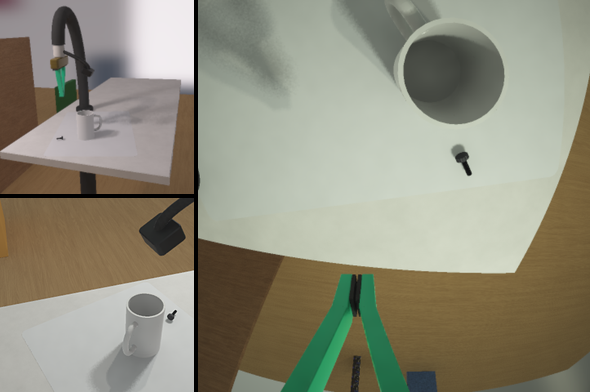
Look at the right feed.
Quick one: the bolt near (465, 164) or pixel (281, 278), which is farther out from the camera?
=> Pixel (281, 278).
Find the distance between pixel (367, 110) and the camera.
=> 229 millimetres.
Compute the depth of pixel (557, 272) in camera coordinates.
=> 1757 millimetres.
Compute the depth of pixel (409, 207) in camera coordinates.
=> 283 millimetres.
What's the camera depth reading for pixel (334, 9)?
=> 178 millimetres.
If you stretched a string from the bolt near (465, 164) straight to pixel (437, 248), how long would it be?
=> 121 millimetres.
